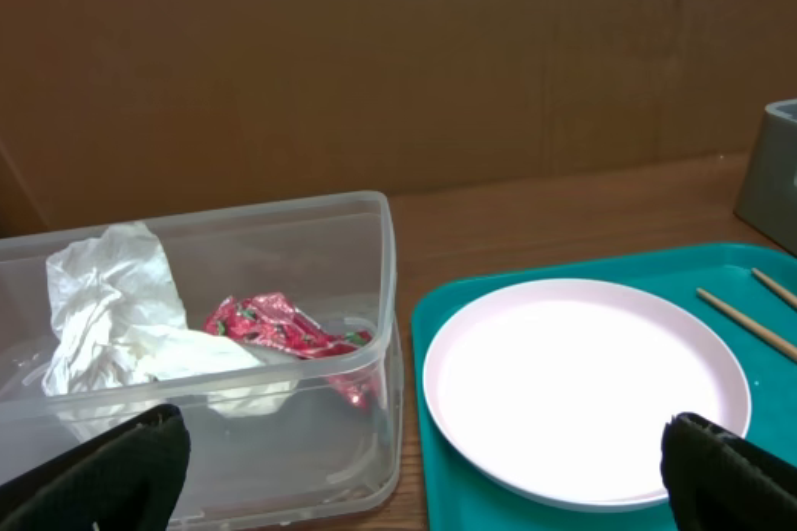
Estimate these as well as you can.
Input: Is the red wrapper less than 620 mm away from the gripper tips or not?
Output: Yep
